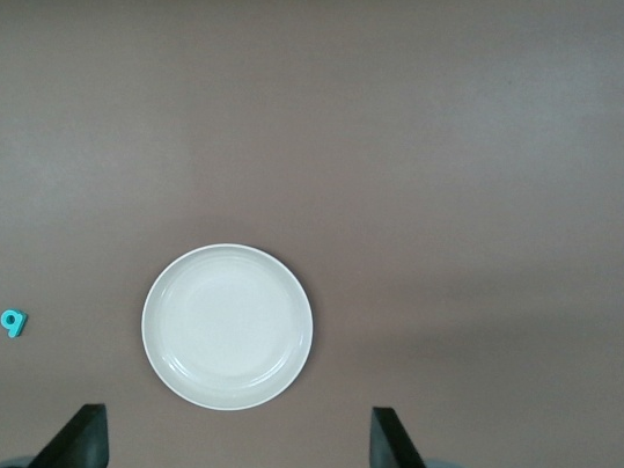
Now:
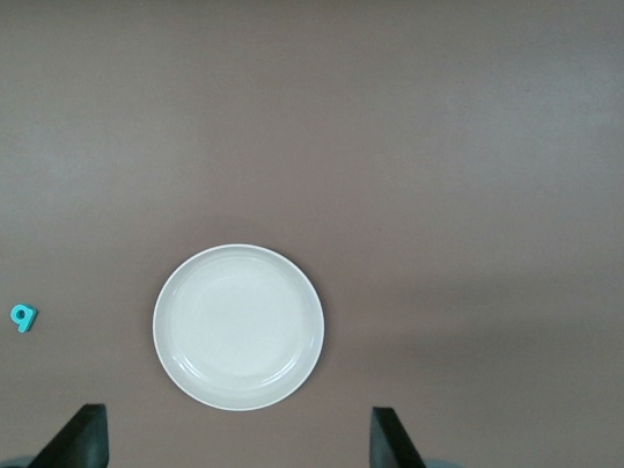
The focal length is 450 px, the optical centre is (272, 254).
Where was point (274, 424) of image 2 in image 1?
[267, 423]
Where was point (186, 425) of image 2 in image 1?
[179, 426]
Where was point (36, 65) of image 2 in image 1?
[19, 71]
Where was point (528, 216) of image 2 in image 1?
[514, 208]
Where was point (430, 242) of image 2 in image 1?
[417, 237]
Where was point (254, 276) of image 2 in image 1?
[241, 275]
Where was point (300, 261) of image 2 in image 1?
[287, 259]
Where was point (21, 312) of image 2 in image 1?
[11, 317]
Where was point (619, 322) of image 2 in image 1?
[609, 312]
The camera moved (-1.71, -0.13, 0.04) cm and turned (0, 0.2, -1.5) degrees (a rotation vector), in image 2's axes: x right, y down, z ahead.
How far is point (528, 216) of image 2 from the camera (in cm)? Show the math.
Same point in image 1: (514, 208)
Lens distortion: small
With the camera's turn undone = (514, 208) rotated by (0, -0.2, 1.5) degrees = (513, 214)
Shift in x = 513 - 528 = -15 px
Pixels from centre = 513 - 272 = 241 px
Depth = (focal length * move right - pixels from centre * move ahead) / shift = (450 * (-1.71) - 241 * 0.04) / (-15) = (-769.5 - 9.64) / (-15) = -779.14 / (-15) = 51.9 cm
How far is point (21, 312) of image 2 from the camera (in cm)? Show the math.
Same point in image 1: (11, 317)
Lens distortion: small
With the camera's turn undone = (11, 317) rotated by (0, -0.2, 1.5) degrees = (7, 310)
Shift in x = 7 - 21 = -14 px
Pixels from centre = 7 - 272 = -265 px
Depth = (focal length * move right - pixels from centre * move ahead) / shift = (450 * (-1.71) - (-265) * 0.04) / (-14) = (-769.5 - (-10.6)) / (-14) = -758.9 / (-14) = 54.2 cm
